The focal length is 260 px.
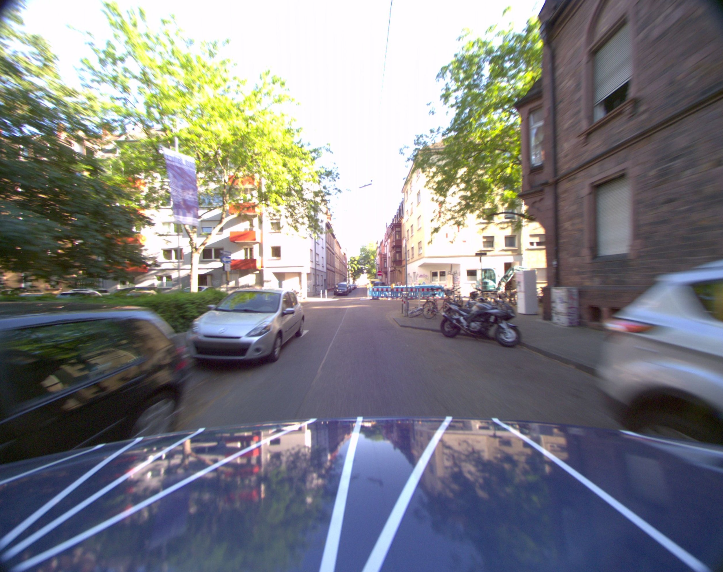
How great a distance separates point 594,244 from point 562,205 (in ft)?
5.73

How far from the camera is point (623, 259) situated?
21.6ft

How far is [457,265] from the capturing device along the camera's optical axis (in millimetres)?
26178

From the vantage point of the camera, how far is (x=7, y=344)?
1677mm

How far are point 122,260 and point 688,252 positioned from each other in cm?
1628

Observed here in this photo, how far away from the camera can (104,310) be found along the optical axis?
5.81 metres

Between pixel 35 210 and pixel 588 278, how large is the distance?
1574 cm

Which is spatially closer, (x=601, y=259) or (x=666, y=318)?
(x=666, y=318)

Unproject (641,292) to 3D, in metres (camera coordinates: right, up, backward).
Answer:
(6.34, -0.14, -6.02)

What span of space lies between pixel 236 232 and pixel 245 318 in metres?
23.1

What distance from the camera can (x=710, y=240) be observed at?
15.8 feet

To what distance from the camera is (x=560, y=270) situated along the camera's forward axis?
851 centimetres

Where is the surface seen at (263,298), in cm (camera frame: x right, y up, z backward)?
(-239, -29, -635)

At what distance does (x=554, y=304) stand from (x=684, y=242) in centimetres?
330

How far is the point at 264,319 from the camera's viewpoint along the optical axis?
562 cm

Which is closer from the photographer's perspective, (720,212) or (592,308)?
(720,212)

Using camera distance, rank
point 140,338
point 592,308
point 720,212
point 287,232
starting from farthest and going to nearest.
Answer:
point 287,232, point 592,308, point 720,212, point 140,338

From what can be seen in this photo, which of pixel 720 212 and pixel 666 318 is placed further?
pixel 720 212

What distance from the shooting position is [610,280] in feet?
22.2

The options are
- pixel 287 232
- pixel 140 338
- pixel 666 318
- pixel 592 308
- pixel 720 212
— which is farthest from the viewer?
pixel 287 232

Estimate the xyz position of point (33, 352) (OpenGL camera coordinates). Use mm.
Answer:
(-2082, -418, -1659)

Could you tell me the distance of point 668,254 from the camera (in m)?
5.48

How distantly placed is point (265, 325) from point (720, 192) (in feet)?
28.2
